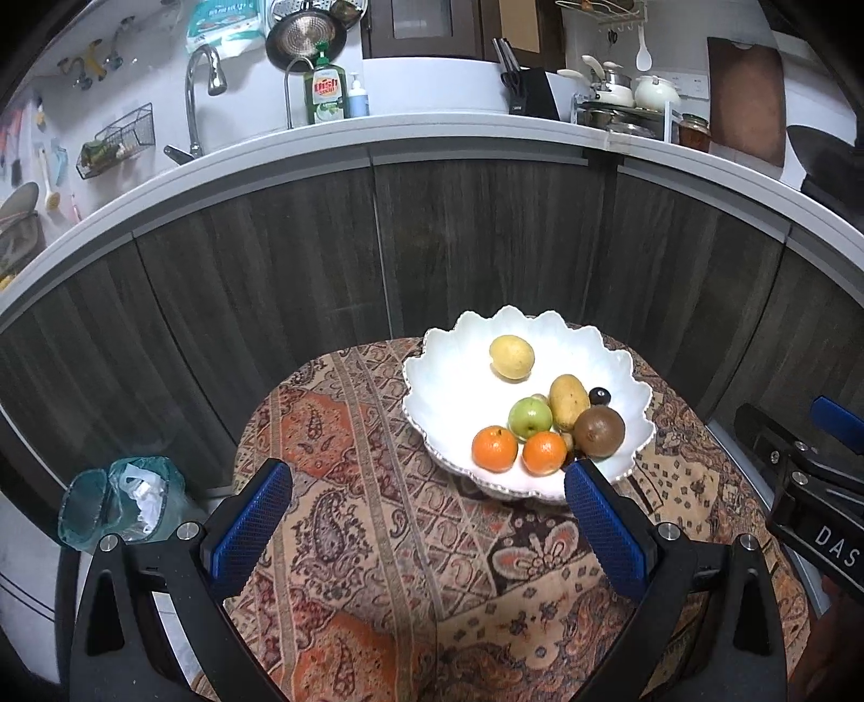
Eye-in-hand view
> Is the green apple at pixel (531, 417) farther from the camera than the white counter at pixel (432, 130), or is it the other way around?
The white counter
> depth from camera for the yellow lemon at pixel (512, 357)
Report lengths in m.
0.402 m
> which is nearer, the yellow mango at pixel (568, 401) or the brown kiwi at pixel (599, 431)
The brown kiwi
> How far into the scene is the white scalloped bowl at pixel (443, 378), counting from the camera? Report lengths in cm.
40.2 cm
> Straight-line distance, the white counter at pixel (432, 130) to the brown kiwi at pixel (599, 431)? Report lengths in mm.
438 mm
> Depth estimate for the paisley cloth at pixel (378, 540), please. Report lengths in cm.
27.8 cm
